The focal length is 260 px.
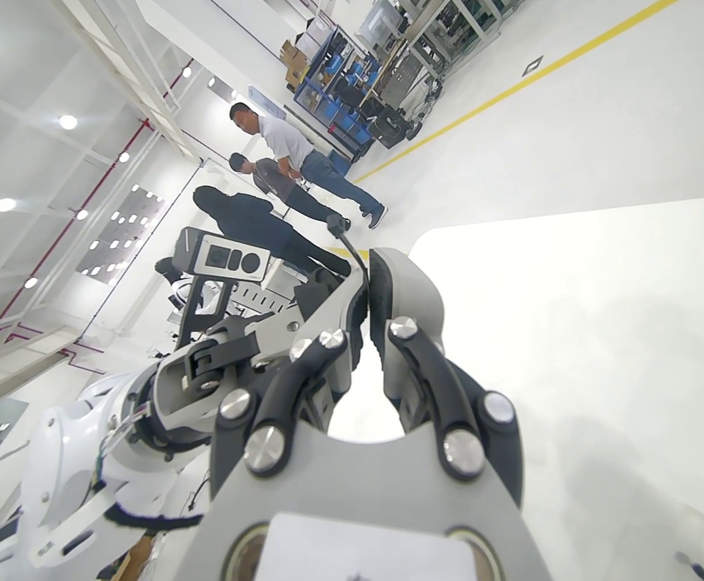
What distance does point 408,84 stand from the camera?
3.623 metres

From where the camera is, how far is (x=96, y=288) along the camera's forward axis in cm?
603.1

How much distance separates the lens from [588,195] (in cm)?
100.9

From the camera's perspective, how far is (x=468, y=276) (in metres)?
0.416

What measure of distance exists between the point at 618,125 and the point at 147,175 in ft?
26.835

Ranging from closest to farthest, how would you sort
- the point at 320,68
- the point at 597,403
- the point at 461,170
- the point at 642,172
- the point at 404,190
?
the point at 597,403
the point at 642,172
the point at 461,170
the point at 404,190
the point at 320,68

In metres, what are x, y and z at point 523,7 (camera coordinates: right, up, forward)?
(1.716, 2.831, 2.233)

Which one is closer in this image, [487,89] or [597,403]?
[597,403]

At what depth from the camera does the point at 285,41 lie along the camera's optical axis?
14.381 feet

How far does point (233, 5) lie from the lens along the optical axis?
4.011m

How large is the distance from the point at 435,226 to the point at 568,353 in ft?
5.864

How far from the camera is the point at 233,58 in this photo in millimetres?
4129

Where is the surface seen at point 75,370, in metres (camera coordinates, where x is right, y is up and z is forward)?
(-5.522, -1.555, 5.784)

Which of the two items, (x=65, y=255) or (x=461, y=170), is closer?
(x=461, y=170)

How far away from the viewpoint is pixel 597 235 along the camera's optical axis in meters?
0.279

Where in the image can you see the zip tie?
(353, 251)

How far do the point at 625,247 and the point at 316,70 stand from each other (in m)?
5.687

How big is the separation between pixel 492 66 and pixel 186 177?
700.7 cm
